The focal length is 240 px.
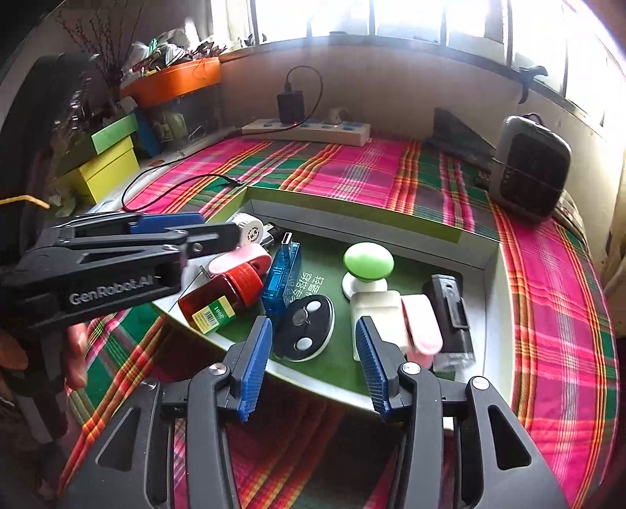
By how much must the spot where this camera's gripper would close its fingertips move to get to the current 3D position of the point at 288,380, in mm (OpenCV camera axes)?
(-12, 18, -27)

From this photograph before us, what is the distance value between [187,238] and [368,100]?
0.468 m

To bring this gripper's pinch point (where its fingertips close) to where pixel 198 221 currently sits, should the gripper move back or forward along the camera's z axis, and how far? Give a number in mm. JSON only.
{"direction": "forward", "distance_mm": 36}

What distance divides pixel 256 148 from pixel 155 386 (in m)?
0.428

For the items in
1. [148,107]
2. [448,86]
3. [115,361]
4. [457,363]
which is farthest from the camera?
[148,107]

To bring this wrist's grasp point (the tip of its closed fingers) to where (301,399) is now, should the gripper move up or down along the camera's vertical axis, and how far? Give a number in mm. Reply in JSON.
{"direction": "down", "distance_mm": 45}

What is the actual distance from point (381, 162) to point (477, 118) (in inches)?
9.84

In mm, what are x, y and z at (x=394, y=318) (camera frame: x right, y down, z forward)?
(50, 34, 137)

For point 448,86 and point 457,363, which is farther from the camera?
point 448,86

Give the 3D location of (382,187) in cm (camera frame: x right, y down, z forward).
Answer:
(8.8, -9.3, 27.8)

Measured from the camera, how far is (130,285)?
7.2 cm

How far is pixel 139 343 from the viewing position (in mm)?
152

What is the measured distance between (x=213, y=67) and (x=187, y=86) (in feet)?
0.324

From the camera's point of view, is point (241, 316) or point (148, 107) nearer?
point (241, 316)

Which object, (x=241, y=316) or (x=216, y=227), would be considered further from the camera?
(x=241, y=316)

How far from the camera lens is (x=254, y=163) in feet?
1.148

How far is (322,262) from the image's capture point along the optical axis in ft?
0.649

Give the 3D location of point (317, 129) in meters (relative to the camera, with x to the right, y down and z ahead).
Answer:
(0.011, -0.243, 0.390)

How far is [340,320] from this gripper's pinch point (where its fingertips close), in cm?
3.7

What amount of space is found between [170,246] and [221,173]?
0.954 feet

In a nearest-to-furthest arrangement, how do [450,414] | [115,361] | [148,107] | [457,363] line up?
[450,414], [457,363], [115,361], [148,107]

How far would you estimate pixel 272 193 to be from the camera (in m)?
0.222

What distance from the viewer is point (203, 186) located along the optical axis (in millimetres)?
313

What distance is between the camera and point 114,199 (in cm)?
34.2

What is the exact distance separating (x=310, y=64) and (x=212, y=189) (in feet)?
1.190

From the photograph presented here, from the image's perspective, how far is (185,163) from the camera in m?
0.397

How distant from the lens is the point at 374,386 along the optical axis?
80 mm
